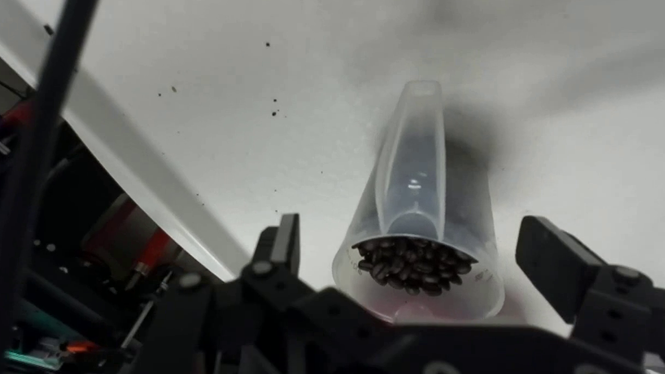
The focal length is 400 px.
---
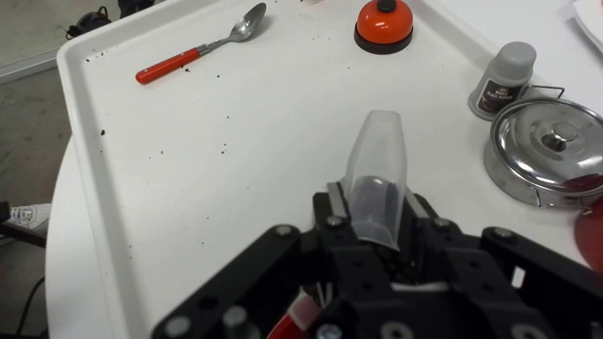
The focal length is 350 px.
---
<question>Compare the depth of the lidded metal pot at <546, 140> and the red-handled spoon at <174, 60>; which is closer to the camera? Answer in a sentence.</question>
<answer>Comparing the lidded metal pot at <546, 140> and the red-handled spoon at <174, 60>, the smaller distance from the camera belongs to the lidded metal pot.</answer>
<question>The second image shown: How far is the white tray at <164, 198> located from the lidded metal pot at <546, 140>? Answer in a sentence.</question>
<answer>The lidded metal pot at <546, 140> lies at a distance from the white tray at <164, 198> of about 0.361 m.</answer>
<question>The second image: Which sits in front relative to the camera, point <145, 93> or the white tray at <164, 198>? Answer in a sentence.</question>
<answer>Weighing point <145, 93> against the white tray at <164, 198> for camera distance, the nearer is the white tray at <164, 198>.</answer>
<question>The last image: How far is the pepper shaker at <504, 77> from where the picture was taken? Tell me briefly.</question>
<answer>The depth of the pepper shaker at <504, 77> is 0.312 m.</answer>
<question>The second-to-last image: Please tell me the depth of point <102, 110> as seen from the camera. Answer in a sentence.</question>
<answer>From where the picture was taken, point <102, 110> is about 0.289 m away.</answer>
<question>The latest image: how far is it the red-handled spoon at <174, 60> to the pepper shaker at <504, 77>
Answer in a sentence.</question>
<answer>A straight line from the red-handled spoon at <174, 60> to the pepper shaker at <504, 77> would be 0.372 m long.</answer>
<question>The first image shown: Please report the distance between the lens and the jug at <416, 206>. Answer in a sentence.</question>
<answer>The jug at <416, 206> has a depth from the camera of 0.175 m.</answer>
